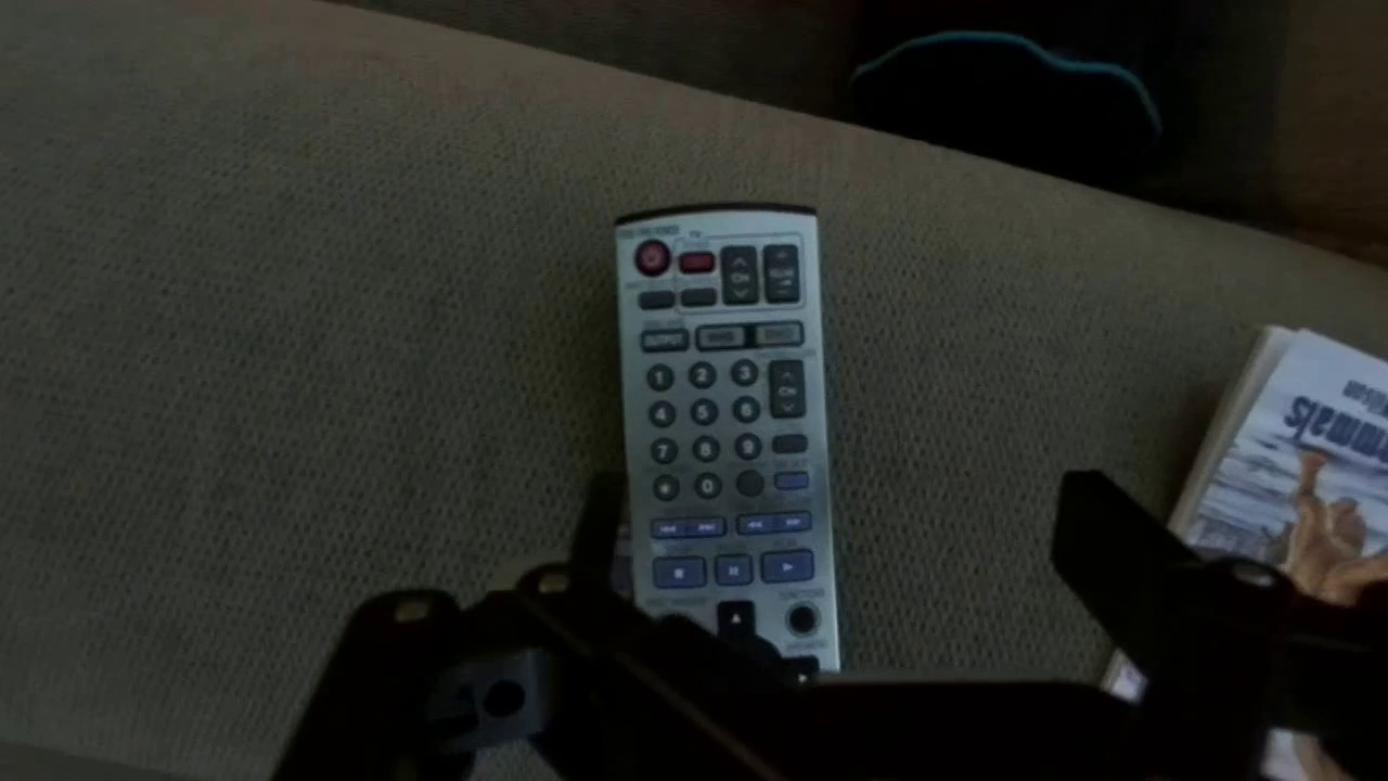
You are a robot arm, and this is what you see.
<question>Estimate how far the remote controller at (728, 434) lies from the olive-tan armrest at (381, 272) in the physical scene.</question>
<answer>4.2 inches</answer>
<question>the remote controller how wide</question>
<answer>2.1 inches</answer>
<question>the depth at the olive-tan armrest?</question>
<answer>8.8 inches</answer>
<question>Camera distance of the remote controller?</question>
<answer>8.1 inches</answer>
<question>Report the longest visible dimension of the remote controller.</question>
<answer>4.2 inches</answer>
